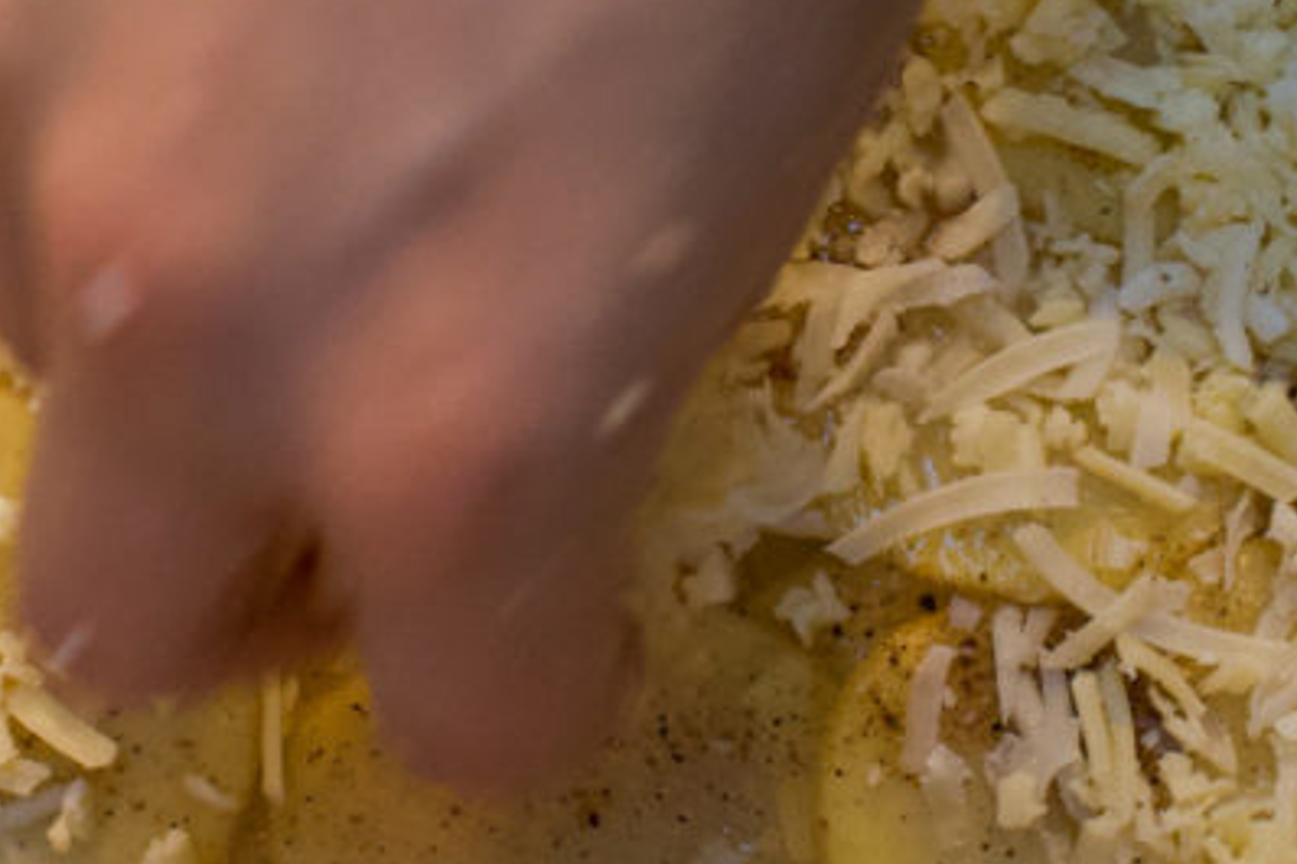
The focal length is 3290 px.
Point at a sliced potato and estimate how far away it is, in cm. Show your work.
Position in the image: (594, 852)
Edge pixels: (272, 852), (813, 846)
Span in pixels = √((813 - 272)² + (852 - 846)²) = 541 px
Physical span ≈ 6.0 cm
Distance = focal length × physical span / span in pixels = 3290 × 6.0 / 541 = 36.5 cm
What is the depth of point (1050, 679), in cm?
36.1
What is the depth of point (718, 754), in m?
0.367
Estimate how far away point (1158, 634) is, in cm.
35.7
